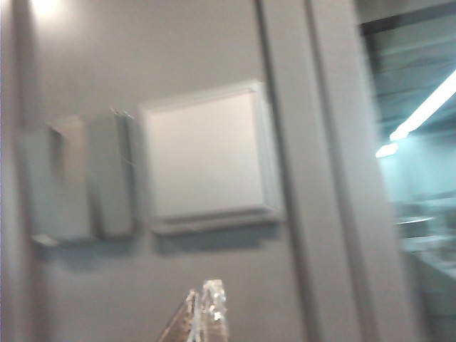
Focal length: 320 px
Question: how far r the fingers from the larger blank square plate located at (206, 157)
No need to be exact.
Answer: Something like 13 centimeters.

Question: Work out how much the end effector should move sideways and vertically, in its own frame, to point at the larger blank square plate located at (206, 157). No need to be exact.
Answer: Move the gripper 1 centimeter left and 2 centimeters down.

